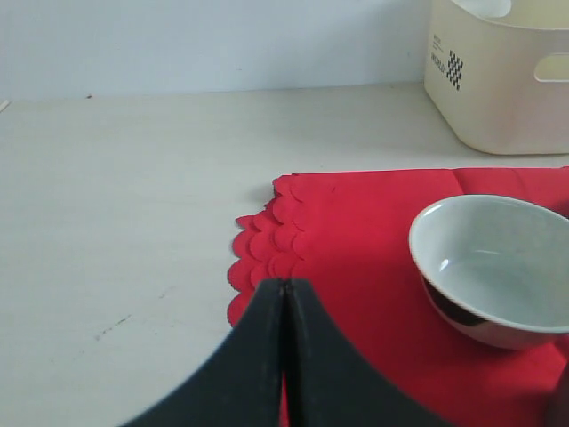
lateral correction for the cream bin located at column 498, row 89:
right
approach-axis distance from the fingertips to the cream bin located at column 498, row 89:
356 millimetres
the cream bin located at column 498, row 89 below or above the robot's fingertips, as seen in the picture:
above
